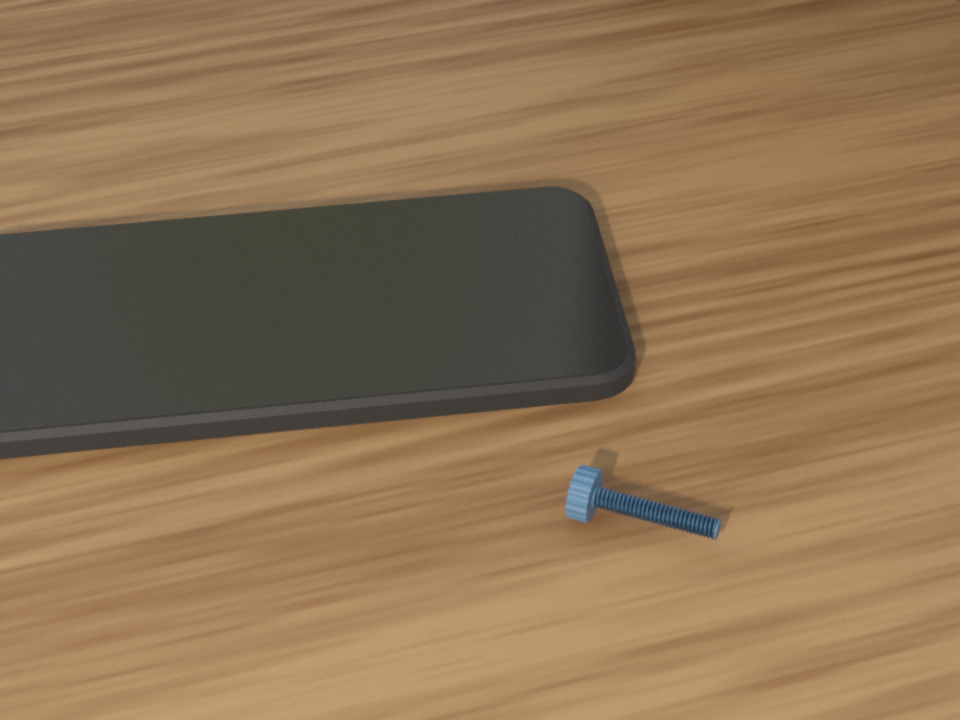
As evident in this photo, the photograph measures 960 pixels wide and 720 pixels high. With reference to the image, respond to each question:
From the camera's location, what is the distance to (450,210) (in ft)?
1.657

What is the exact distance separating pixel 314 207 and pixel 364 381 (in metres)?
0.069

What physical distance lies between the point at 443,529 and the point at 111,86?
0.202m

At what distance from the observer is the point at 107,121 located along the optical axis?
0.552m

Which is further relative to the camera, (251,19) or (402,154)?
(251,19)

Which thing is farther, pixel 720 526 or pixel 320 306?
pixel 320 306

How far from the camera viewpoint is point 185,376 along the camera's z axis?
1.502 feet

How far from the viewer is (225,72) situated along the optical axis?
22.44 inches

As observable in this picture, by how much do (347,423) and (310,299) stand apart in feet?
0.129

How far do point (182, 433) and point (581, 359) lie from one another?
94 millimetres

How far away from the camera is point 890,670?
15.76 inches

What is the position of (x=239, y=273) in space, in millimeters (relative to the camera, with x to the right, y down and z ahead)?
(-59, -21, 486)

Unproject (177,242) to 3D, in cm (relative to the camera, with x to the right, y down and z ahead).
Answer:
(-7.6, -2.9, 49.6)

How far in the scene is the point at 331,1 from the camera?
1.966 ft

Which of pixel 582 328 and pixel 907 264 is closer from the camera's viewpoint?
pixel 582 328

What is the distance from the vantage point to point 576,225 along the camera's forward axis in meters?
0.500

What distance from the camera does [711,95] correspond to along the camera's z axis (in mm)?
559
